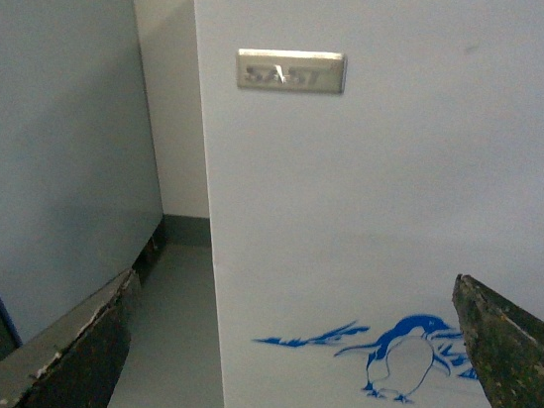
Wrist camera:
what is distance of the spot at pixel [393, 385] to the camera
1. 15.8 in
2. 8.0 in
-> 1
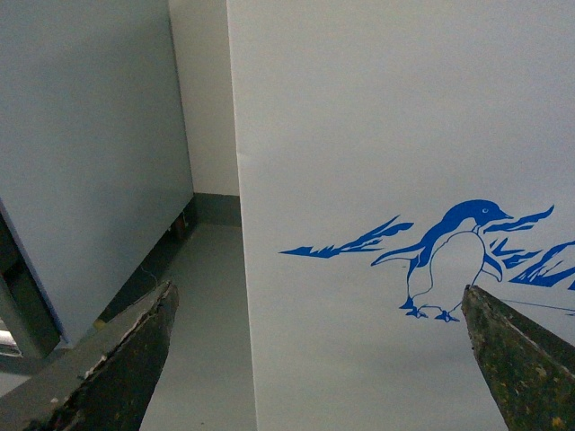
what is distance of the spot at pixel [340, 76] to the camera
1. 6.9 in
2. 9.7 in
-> 2
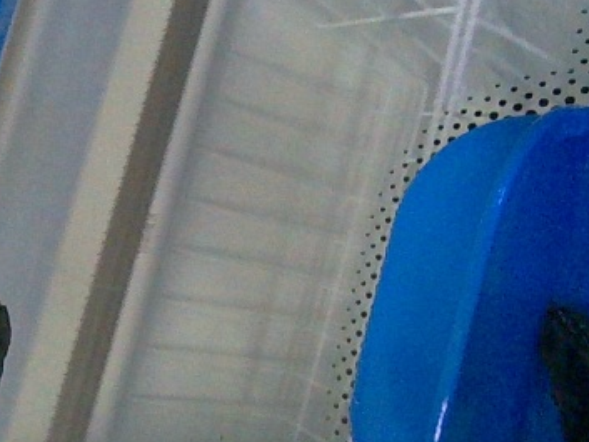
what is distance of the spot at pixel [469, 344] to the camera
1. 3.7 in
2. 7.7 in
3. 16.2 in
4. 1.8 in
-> 1
